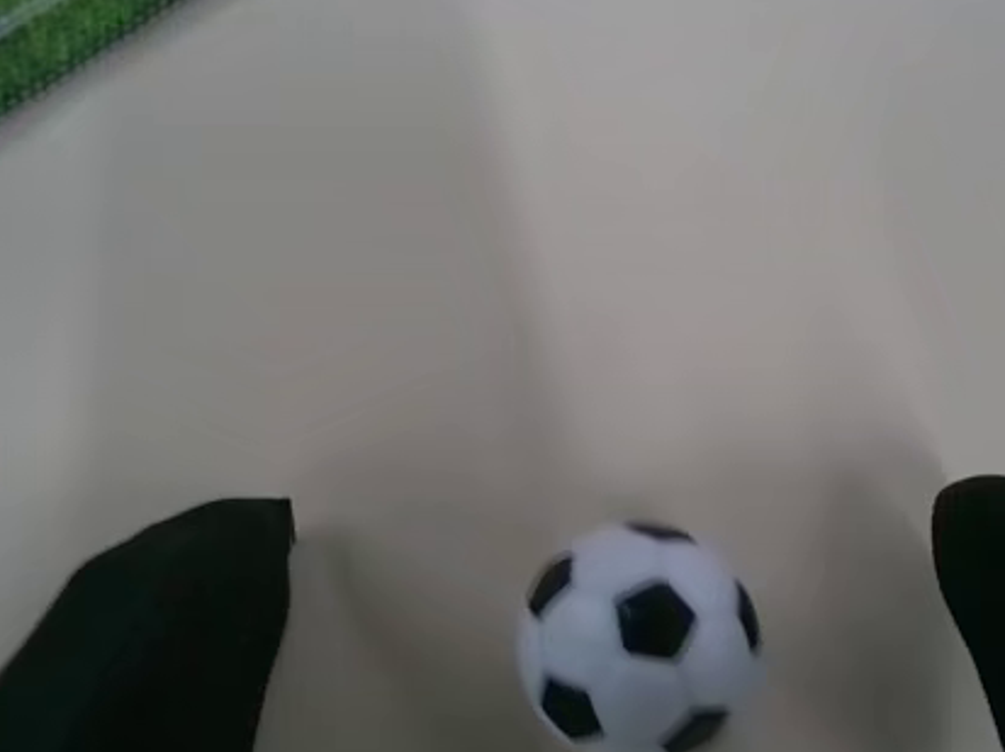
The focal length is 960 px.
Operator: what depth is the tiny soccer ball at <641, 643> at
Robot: 3.5 inches
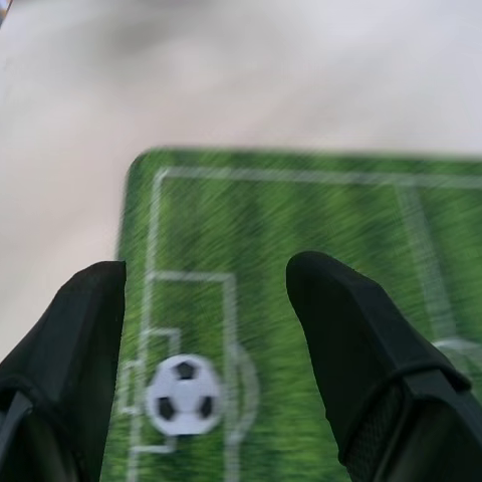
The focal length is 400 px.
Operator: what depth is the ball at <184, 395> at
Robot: 5.1 inches
